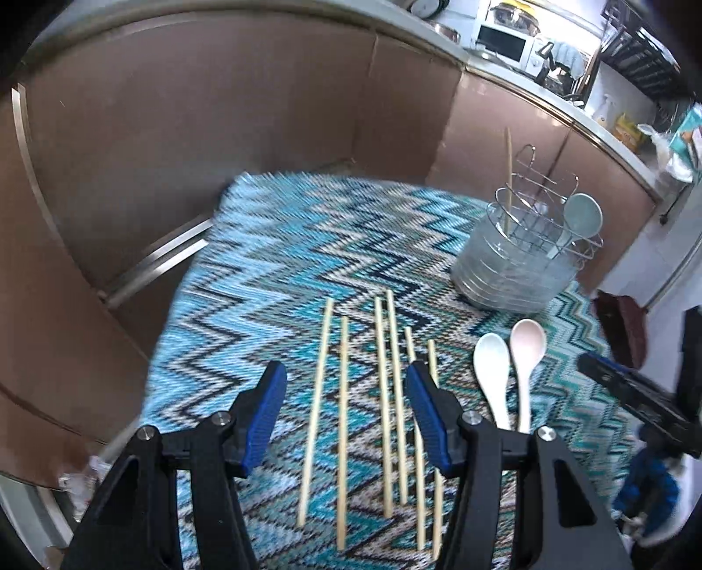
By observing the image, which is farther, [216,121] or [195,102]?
[216,121]

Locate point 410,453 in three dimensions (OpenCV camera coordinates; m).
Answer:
(0.047, 0.118, 0.173)

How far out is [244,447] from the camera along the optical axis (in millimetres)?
67

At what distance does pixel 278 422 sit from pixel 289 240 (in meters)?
0.194

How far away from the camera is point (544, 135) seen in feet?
2.083

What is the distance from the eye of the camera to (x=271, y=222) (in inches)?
12.17

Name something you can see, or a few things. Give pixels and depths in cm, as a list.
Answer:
- zigzag cloth (285, 272): 26.4 cm
- white spoon (492, 373): 21.6 cm
- pink spoon (527, 351): 23.4 cm

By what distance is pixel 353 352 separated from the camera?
22.2cm

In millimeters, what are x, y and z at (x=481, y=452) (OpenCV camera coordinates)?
(38, 45, 60)

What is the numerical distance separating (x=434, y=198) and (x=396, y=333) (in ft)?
0.869

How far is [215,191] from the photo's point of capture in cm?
34.3

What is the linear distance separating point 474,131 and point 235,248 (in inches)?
39.19

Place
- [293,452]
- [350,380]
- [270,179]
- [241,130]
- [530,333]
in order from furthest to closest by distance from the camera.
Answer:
1. [270,179]
2. [241,130]
3. [530,333]
4. [350,380]
5. [293,452]

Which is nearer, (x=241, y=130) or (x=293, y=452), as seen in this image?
(x=293, y=452)

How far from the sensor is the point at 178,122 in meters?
0.223

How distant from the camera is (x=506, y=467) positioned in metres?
0.063

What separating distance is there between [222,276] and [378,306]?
15.7 centimetres

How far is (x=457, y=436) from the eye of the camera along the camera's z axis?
0.072 m
